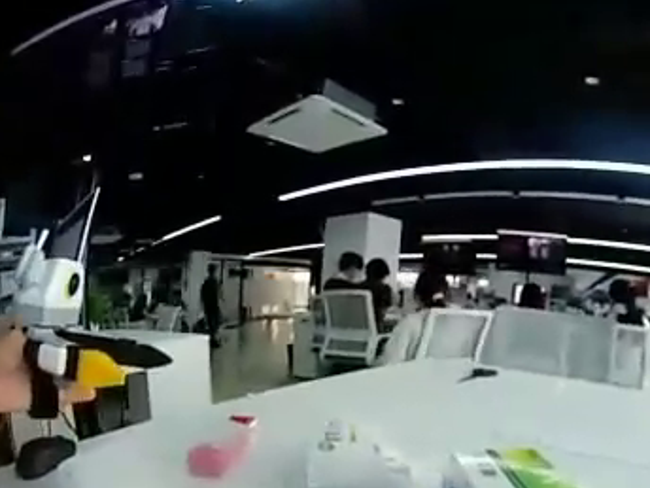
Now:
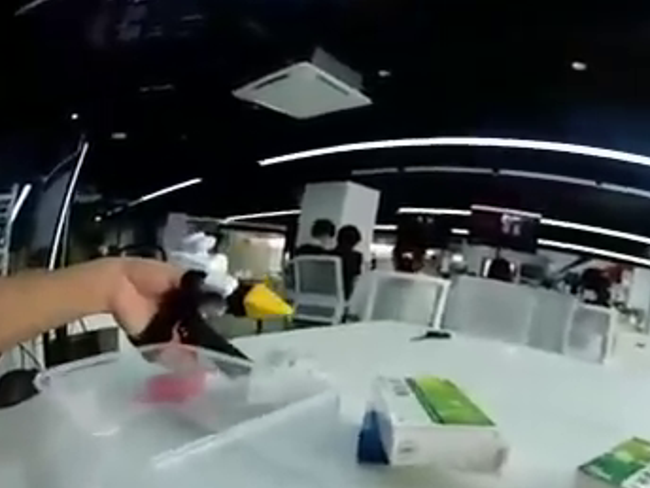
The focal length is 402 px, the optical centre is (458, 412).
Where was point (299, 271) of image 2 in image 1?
[329, 306]
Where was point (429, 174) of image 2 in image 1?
[451, 201]
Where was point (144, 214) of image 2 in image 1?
[167, 253]
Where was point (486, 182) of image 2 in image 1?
[508, 205]
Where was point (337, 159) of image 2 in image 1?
[356, 191]
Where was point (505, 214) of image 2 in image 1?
[532, 238]
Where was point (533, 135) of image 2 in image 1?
[551, 154]
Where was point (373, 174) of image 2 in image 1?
[393, 204]
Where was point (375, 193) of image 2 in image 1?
[397, 223]
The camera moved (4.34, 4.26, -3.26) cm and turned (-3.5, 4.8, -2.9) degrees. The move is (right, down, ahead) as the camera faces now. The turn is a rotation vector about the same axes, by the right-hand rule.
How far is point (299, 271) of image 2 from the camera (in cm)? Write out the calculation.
Same point in image 1: (329, 306)
Lens distortion: too large to triangulate
Depth: about 280.0 cm
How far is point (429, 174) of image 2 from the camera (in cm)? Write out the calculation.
Same point in image 1: (451, 201)
Lens distortion: too large to triangulate
Depth: about 482.5 cm
